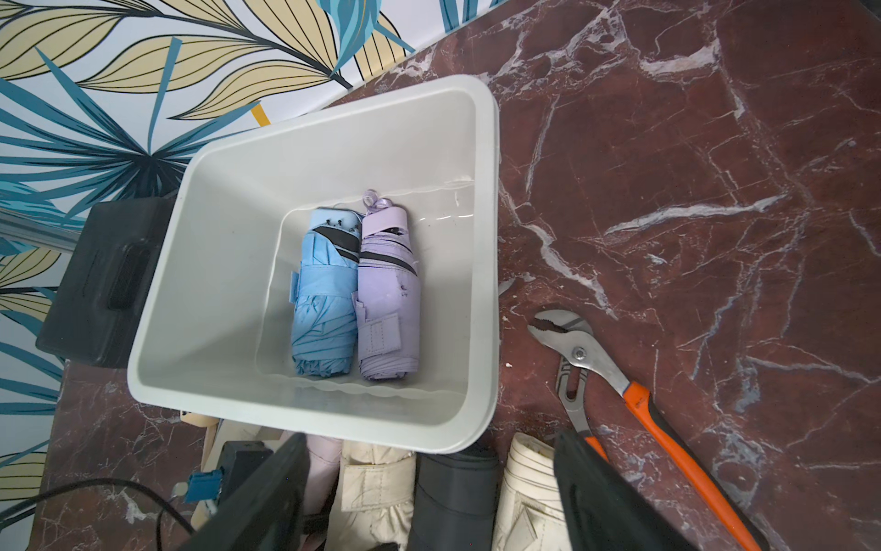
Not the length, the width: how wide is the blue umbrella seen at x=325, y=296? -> About 6.4 cm
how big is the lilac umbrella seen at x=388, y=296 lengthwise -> About 17.1 cm
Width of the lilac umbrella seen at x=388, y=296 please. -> About 6.4 cm
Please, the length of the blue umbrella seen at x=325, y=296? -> About 16.8 cm
